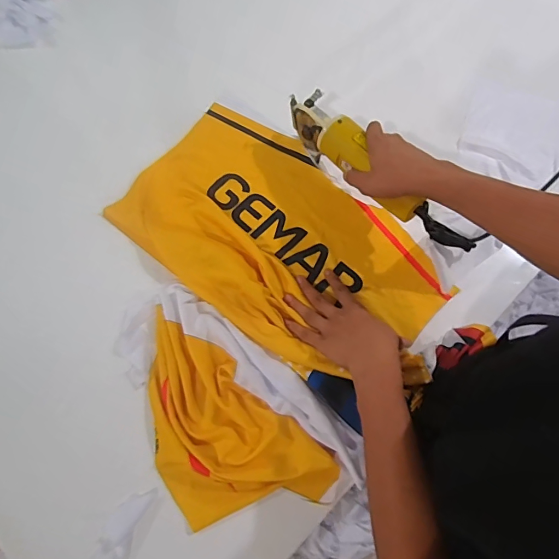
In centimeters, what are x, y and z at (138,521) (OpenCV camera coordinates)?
(-16.3, 27.9, 48.1)

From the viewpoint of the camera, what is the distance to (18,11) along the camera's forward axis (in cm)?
74.4

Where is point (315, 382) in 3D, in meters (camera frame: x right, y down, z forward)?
(0.044, 0.126, 0.509)

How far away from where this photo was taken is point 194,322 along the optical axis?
0.546 m

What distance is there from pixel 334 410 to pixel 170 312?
245 mm

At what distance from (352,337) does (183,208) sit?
32.7cm

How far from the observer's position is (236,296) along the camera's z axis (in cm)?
56.2

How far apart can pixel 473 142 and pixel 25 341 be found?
76.6cm

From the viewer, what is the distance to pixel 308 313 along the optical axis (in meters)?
0.553

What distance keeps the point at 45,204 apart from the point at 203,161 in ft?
0.920

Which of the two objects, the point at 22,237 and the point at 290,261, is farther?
the point at 22,237

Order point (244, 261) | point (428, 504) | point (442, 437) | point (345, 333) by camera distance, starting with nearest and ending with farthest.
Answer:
point (428, 504) → point (442, 437) → point (345, 333) → point (244, 261)

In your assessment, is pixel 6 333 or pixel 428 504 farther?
pixel 6 333

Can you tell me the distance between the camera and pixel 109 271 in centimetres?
71.4

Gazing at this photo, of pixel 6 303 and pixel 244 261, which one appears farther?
pixel 6 303

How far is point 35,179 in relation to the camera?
0.700 metres

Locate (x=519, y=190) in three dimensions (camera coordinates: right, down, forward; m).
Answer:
(0.249, -0.093, 0.431)

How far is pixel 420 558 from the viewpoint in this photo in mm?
341

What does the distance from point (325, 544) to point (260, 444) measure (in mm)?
908

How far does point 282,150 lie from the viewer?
0.671m

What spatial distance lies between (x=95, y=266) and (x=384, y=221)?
483 millimetres

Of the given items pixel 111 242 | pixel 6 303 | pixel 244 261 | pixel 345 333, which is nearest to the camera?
pixel 345 333

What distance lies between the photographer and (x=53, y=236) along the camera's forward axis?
0.692m
